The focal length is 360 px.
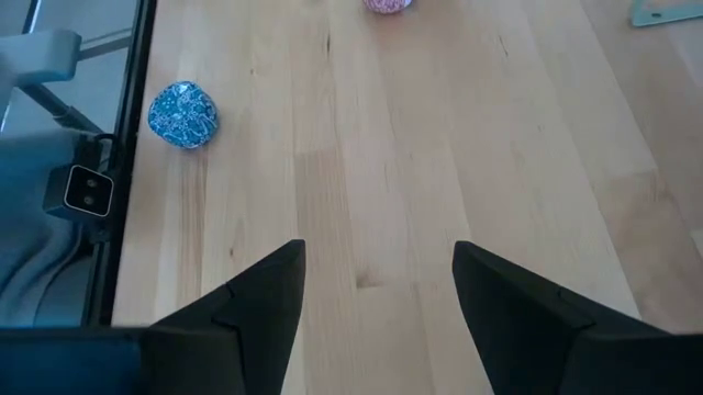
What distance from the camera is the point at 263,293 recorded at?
0.07 metres

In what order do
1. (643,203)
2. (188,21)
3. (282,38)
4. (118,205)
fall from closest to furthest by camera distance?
(643,203)
(118,205)
(282,38)
(188,21)

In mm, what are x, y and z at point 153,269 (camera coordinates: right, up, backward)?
(-186, -70, -335)

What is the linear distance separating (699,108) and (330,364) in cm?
33.9

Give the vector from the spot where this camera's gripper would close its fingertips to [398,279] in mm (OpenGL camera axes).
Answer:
(27, -47, -168)

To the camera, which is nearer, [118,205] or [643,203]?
[643,203]

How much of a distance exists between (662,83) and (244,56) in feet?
1.29

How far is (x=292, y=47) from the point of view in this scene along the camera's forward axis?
1.269 feet

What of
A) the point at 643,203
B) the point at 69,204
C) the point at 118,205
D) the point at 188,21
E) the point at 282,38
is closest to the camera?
the point at 643,203

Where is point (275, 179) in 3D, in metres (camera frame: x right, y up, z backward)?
(-0.070, 0.015, -0.335)

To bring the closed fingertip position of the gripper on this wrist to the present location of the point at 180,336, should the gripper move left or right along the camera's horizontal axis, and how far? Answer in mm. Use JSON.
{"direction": "left", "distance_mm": 30}

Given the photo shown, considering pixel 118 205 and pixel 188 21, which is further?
pixel 188 21

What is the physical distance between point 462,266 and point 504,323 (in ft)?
0.07

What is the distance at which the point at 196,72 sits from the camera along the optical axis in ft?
1.34

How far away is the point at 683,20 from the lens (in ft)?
0.96

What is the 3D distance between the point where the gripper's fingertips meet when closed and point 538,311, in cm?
5.0

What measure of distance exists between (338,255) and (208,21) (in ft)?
1.12

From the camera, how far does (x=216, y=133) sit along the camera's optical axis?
14.62 inches

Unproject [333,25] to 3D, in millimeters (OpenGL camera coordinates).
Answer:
(-18, 184, -383)

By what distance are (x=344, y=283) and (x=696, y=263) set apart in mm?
242

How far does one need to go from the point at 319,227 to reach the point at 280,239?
36 mm

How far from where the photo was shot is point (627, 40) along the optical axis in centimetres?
29.9

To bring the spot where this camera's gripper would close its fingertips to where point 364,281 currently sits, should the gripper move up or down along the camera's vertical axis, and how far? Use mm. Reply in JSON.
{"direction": "down", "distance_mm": 50}

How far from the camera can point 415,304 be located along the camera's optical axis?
268mm

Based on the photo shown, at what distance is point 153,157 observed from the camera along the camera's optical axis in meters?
0.38

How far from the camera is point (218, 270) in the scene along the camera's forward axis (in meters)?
0.32

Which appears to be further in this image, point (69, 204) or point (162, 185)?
point (162, 185)
